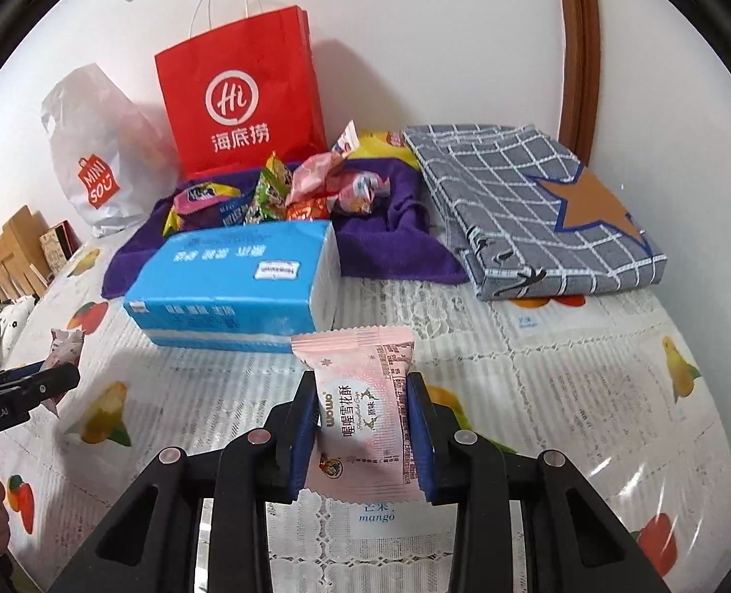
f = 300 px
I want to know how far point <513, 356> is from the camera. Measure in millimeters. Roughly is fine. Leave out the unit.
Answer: 185
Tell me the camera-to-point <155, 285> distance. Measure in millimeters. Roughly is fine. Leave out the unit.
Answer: 175
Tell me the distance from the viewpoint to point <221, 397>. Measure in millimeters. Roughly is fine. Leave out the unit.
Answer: 174
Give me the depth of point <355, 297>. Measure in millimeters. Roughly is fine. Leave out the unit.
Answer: 236
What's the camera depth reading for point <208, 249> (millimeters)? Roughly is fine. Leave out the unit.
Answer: 193
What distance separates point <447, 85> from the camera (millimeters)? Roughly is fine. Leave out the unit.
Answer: 410
